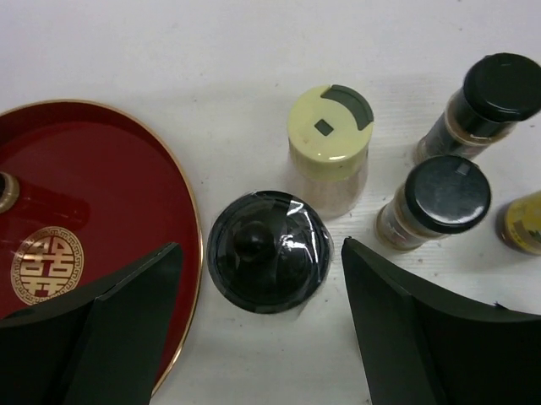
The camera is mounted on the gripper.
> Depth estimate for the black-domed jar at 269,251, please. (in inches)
5.5
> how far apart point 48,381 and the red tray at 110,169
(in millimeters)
274
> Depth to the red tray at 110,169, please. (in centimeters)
30.7
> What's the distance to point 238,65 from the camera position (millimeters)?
320
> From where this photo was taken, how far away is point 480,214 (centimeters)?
16.0
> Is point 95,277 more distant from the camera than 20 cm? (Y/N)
Y
